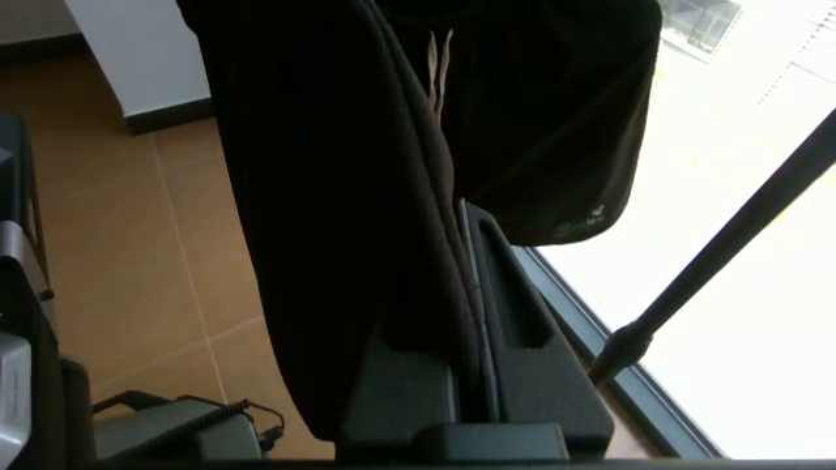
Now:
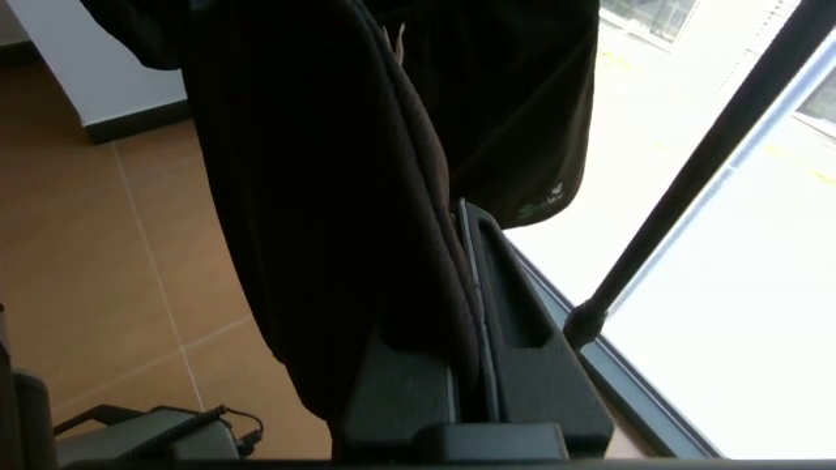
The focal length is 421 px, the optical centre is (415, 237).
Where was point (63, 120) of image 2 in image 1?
[105, 111]
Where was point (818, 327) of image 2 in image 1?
out of view
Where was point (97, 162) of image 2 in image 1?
[135, 152]
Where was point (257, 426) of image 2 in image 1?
[279, 422]
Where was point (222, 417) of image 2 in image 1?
[245, 410]
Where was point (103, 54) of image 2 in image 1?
[147, 47]
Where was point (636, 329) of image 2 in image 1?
[664, 350]
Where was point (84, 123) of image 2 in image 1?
[125, 114]
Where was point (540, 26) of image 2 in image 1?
[594, 42]
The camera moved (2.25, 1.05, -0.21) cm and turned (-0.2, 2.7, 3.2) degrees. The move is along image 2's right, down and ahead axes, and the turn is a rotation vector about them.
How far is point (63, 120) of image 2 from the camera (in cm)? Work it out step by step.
In image 1: (105, 111)
Lens distortion: small
Without the rotation = (105, 111) rotated by (0.2, -2.7, -3.2) degrees = (66, 123)
Disparity in x = 66 − 63 = 3 px, too small to triangulate
Depth ≈ 180.2 cm
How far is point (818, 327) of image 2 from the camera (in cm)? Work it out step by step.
In image 1: out of view, so can't triangulate
Depth ≈ 82.3 cm
